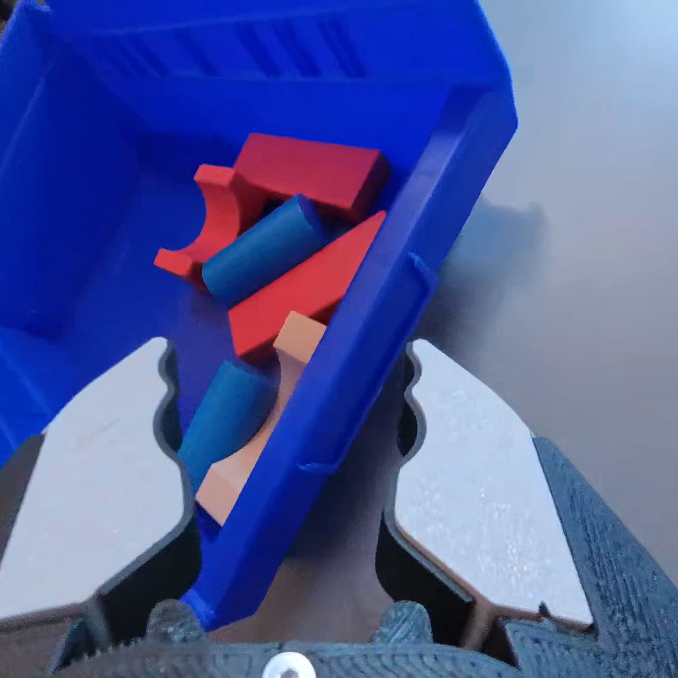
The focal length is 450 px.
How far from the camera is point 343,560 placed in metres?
0.178

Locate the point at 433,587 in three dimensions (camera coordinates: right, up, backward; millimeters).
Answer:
(13, -37, -66)

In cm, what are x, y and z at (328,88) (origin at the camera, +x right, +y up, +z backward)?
(-0.7, 10.1, -19.5)

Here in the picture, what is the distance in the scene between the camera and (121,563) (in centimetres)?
6.0

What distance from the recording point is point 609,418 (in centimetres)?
15.4

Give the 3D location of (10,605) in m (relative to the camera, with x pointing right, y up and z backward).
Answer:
(-0.044, -0.036, -0.053)

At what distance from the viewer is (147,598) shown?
0.205ft

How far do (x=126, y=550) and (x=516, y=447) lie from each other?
72 mm

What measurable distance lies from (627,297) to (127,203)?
321 millimetres

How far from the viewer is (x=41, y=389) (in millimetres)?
251

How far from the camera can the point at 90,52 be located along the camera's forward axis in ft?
0.904

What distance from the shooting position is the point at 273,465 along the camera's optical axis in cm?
14.5

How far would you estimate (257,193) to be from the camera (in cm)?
24.1

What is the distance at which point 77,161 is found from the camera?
30.6 centimetres
